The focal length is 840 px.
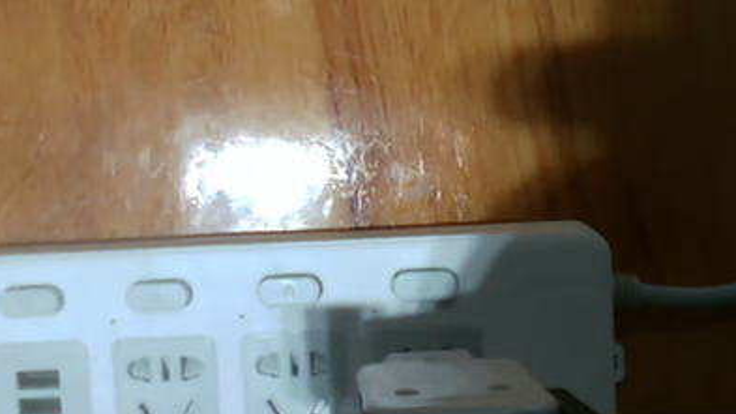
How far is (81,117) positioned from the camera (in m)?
0.295

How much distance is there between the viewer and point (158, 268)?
26.3 centimetres

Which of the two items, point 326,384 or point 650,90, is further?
point 650,90

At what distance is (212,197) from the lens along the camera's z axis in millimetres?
296

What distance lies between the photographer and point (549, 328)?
0.870 feet

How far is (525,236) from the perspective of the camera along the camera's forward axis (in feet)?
0.867

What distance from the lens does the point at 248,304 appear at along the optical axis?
264mm

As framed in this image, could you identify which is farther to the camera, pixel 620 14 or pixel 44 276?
pixel 620 14

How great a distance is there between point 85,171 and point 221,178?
0.162ft

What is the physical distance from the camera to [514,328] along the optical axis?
0.869ft

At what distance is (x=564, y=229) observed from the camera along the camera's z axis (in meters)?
0.268

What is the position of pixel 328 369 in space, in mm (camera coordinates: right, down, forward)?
(-12, 51, 265)

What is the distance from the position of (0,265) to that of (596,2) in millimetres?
214

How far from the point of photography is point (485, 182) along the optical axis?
0.967 feet

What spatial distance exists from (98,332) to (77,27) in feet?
0.358

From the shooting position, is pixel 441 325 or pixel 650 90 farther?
pixel 650 90

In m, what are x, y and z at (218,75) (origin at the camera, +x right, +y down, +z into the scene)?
(-0.053, -0.046, 0.294)

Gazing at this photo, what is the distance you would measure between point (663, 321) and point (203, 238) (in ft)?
0.518

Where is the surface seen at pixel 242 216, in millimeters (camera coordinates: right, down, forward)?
(-44, 3, 296)

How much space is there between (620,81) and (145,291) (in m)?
0.172

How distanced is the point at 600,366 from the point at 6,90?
0.726ft
